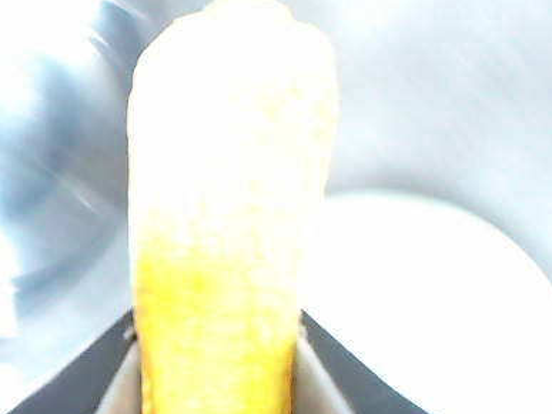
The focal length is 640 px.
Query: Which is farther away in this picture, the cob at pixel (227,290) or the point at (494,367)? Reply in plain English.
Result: Probably the point at (494,367).
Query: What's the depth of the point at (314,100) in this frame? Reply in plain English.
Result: I'd estimate 0.11 m.
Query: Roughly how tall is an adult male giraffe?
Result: About 5 to 5.5 metres.
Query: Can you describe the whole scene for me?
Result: A yellow corn cob is held upright in the view between the dark and grey fingers of a gripper, with its upper part washed out by bright light. Behind it is a grey surface with a round white object on the right and something shiny and metallic-looking on the left.
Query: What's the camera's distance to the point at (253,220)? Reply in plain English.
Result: Roughly 0.11 m from the viewpoint.
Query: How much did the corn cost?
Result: I can't tell from the photo.
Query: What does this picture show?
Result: It shows an overexposed close-up of a corn cob in a gripper, above a grey surface with a round white object on it.
